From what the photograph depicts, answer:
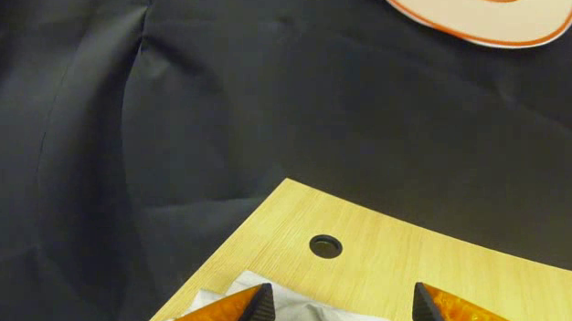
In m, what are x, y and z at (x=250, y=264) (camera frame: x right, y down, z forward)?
(-0.060, 0.181, 0.429)

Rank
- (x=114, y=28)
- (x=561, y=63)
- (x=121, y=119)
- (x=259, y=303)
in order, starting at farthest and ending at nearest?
(x=121, y=119) > (x=114, y=28) > (x=561, y=63) > (x=259, y=303)

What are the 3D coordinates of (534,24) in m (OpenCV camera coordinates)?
(0.296, -0.202, 0.226)

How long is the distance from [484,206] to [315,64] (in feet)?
1.339

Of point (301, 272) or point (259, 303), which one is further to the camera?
point (301, 272)

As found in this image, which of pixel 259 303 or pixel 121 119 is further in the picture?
pixel 121 119

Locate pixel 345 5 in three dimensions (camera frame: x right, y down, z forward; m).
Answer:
(0.074, -0.256, 0.361)

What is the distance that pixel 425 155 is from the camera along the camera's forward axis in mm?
434

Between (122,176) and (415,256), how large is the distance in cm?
57.6

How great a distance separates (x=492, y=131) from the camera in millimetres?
354

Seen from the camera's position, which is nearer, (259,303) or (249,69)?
(259,303)

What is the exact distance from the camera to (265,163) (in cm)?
59.3

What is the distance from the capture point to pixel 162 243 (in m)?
0.603

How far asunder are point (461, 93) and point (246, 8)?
1.169ft

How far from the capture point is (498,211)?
41.8 cm

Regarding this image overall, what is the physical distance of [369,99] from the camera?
0.427 meters

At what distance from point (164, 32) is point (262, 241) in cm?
42.8

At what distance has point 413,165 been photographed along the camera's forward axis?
457 mm

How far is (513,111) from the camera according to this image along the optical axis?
31.8 centimetres

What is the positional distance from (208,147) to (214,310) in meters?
0.460

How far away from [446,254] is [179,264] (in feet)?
1.968

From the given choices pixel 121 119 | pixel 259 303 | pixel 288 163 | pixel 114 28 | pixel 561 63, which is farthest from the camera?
pixel 288 163

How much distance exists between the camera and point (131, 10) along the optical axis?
1.189 ft
